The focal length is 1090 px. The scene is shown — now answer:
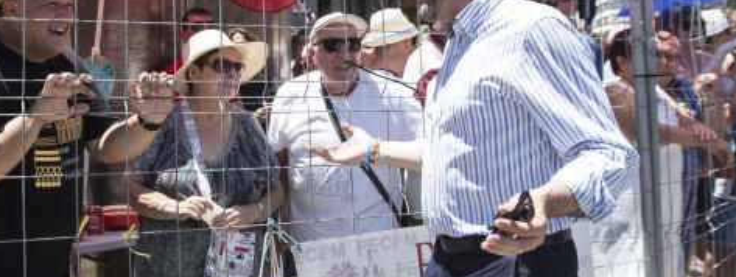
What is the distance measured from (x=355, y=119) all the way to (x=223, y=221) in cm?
81

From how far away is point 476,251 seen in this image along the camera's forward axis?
286cm

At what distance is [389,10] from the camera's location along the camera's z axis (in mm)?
5222

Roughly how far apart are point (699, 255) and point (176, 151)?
130 inches

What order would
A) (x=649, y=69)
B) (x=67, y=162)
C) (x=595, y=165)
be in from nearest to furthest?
(x=595, y=165), (x=67, y=162), (x=649, y=69)

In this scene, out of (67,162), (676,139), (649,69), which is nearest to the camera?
(67,162)

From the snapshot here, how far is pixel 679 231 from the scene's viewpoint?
5236 mm

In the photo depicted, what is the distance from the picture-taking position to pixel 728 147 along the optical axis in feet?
19.6

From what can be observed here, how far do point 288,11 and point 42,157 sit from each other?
1.86 meters

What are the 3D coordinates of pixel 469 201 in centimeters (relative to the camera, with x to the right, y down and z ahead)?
(26, 16, 287)

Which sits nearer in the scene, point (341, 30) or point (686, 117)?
point (341, 30)

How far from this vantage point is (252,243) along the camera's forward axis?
14.6 ft

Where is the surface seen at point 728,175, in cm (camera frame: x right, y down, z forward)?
(218, 22, 686)

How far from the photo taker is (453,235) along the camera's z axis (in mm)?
2893

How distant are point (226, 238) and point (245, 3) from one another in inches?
41.2

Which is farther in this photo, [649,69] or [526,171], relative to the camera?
[649,69]

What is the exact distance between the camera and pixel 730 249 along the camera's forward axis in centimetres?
657

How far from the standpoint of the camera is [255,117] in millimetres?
4592

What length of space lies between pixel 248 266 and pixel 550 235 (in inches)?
72.8

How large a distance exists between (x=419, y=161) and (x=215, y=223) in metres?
0.97

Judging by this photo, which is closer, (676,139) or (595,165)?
(595,165)

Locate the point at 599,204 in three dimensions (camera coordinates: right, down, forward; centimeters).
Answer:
(56, 16, 271)

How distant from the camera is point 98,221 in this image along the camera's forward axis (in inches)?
186
